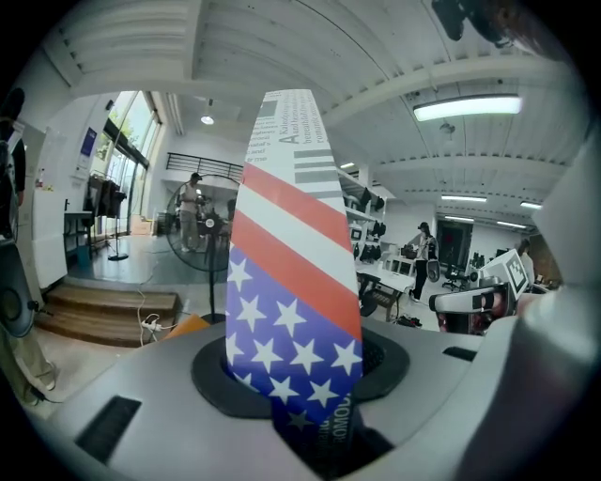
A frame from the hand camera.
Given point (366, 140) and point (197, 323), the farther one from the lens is point (366, 140).
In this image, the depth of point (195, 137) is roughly 4.7 metres.
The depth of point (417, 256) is 2.4 metres.
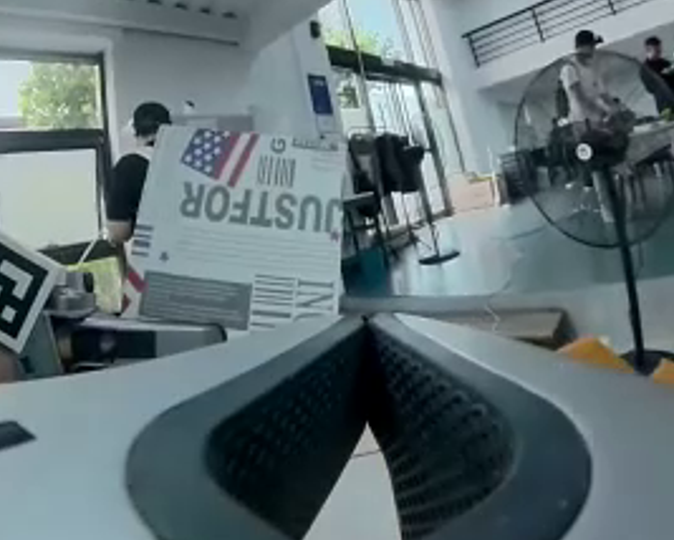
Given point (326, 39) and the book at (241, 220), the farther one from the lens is point (326, 39).
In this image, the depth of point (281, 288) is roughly 0.3 metres.
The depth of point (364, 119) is 4.7 metres.
